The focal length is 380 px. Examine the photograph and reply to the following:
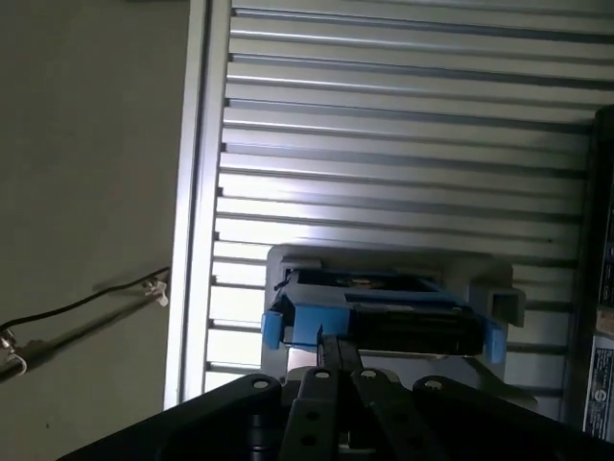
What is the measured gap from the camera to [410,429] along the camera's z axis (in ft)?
0.256

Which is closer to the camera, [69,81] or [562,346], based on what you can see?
[562,346]

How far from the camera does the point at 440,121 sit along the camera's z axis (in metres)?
0.330

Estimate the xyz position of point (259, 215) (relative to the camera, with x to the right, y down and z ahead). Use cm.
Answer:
(-4.2, -1.8, 34.0)

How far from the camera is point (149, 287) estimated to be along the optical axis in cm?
96.5

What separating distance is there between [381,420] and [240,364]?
28.1 centimetres

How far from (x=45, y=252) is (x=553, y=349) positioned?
129.8 cm

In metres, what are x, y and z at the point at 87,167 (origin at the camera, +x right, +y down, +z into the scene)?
(-0.660, -0.206, 1.138)

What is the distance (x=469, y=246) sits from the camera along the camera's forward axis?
0.334 meters

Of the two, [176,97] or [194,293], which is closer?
[194,293]

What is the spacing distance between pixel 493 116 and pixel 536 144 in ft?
0.148

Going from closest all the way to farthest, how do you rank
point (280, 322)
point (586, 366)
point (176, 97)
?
point (280, 322) < point (586, 366) < point (176, 97)

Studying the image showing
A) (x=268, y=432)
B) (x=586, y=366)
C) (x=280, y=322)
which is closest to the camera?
(x=268, y=432)

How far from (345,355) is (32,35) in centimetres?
146.9

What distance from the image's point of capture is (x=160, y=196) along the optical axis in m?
1.133

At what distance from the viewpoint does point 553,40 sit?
326 millimetres

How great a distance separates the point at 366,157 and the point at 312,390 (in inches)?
10.39

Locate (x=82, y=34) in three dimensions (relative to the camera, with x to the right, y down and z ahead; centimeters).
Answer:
(-67.7, -61.1, 113.8)

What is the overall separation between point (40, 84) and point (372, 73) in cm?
122.3

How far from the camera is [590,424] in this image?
0.317 meters

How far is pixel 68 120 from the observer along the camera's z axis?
44.78 inches

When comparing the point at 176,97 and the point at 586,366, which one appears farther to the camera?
the point at 176,97

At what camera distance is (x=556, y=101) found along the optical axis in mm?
327
